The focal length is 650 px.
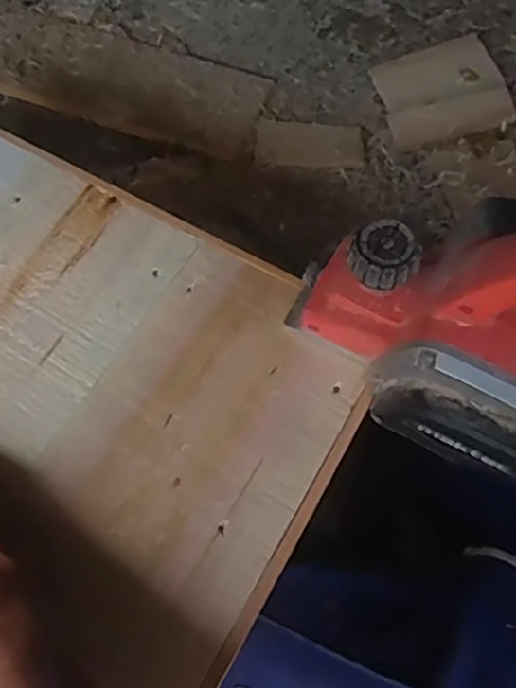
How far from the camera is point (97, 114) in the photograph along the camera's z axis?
0.959 meters

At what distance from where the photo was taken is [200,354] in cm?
44.6

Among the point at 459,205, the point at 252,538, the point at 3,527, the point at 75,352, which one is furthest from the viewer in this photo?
the point at 459,205

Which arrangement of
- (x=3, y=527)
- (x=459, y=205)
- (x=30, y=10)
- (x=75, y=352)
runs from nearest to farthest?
(x=3, y=527), (x=75, y=352), (x=459, y=205), (x=30, y=10)

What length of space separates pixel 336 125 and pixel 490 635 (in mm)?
745

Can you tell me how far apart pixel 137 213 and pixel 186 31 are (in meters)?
0.693

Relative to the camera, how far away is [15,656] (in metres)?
0.312

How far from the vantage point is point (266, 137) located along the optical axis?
941 mm

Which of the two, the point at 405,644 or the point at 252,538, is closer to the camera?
the point at 252,538

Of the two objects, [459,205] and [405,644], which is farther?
[459,205]

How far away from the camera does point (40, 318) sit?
45.6 centimetres

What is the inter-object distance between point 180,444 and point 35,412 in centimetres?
10.0

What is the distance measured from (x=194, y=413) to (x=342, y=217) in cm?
54.0

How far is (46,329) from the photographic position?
452 mm

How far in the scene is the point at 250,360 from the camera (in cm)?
44.5

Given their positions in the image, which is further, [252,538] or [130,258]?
[130,258]

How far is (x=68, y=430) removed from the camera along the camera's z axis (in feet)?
1.386

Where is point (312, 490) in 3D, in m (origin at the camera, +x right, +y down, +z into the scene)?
(0.033, 0.090, 0.414)

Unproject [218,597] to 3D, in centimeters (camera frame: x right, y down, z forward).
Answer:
(-2.4, 14.3, 38.1)

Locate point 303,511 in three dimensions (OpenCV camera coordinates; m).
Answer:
(0.027, 0.101, 0.409)

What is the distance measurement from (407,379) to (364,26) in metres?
0.866

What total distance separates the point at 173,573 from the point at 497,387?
0.209m

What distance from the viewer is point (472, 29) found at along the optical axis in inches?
41.39
